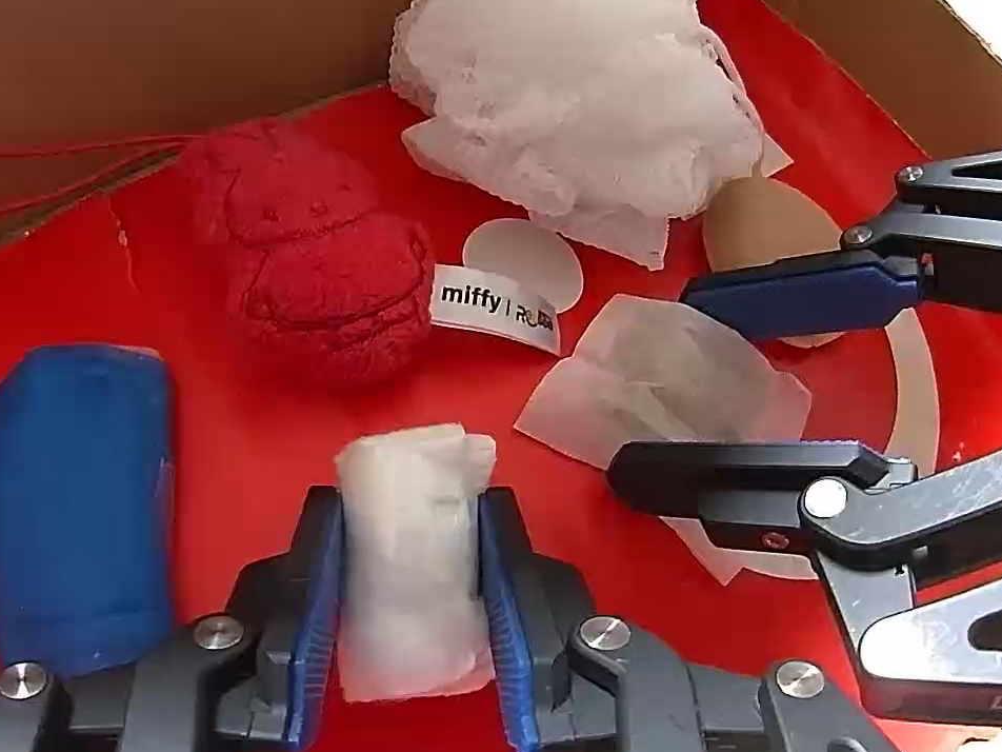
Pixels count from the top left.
- If objects are stored in an array ordered by image column, with index 0 at the left, which gets the last index: the blue cloth roll at (76, 505) or the white gauze roll at (413, 557)?
- the white gauze roll
- From the camera's perspective, is 'to the left of the red plush' a wrong description of where the blue cloth roll at (76, 505) is?
- no
- To look directly at the red plush, should a person sharing the camera's viewpoint turn left or right?
- left
